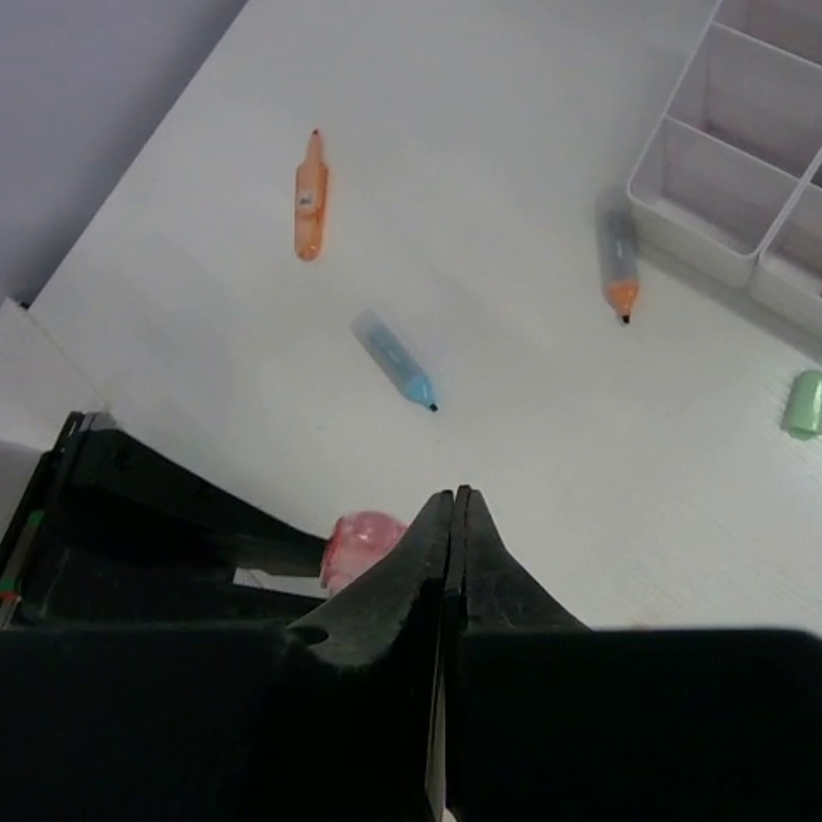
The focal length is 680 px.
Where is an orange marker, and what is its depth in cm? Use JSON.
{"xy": [312, 175], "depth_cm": 57.4}
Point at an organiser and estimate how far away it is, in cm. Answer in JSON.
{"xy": [807, 101], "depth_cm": 39.4}
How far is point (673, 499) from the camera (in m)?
0.470
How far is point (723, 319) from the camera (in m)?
0.473
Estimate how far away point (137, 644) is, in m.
0.034
